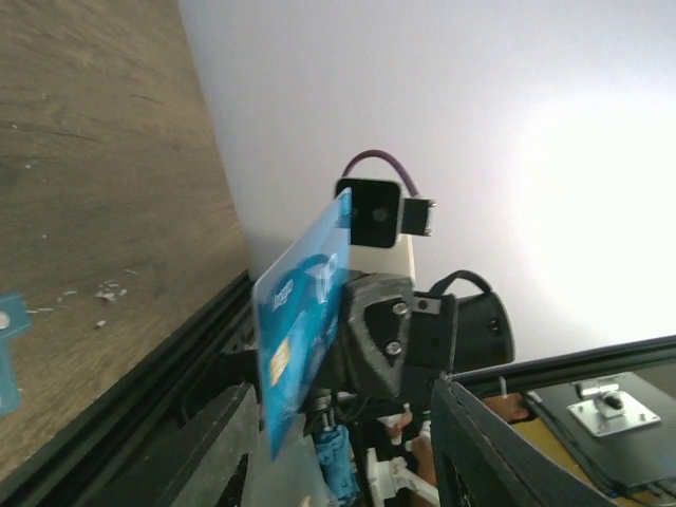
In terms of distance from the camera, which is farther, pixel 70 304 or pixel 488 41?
pixel 488 41

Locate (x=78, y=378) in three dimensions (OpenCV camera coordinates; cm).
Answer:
(-18.5, 8.5, 28.7)

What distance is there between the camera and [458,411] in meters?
0.07

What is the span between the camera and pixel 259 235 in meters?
0.75

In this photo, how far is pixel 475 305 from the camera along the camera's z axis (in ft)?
1.02

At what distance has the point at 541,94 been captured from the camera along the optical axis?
0.69 m

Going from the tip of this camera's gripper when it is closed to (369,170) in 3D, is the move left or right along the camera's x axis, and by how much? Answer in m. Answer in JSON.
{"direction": "right", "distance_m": 0.046}

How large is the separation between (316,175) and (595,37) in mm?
513

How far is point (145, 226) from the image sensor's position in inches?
16.27

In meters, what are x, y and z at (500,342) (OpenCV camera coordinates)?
(0.114, 0.062, 0.297)

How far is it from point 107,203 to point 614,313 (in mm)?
840

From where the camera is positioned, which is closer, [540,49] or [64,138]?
[64,138]

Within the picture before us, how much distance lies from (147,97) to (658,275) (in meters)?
0.88

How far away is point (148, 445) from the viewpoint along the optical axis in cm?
34.1

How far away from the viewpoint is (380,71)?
693 millimetres

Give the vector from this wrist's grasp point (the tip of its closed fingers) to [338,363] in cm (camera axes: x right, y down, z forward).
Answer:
(-0.2, 1.6, 10.2)

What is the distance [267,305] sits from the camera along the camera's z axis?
0.10 m

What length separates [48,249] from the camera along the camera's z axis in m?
0.28

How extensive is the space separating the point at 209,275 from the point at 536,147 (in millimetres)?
576

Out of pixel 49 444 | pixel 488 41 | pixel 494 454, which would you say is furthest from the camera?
pixel 488 41

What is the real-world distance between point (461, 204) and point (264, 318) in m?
0.69

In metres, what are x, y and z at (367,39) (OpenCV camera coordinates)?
(0.041, -0.362, 0.684)

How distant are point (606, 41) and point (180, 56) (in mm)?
679

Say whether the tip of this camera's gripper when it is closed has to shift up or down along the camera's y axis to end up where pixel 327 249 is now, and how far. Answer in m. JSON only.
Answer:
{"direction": "up", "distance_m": 0.037}

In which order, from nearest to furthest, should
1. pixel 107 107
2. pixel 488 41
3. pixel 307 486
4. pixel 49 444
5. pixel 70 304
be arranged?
pixel 49 444
pixel 70 304
pixel 107 107
pixel 488 41
pixel 307 486

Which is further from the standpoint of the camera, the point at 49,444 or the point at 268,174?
the point at 268,174

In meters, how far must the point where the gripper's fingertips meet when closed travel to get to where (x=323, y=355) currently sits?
0.05
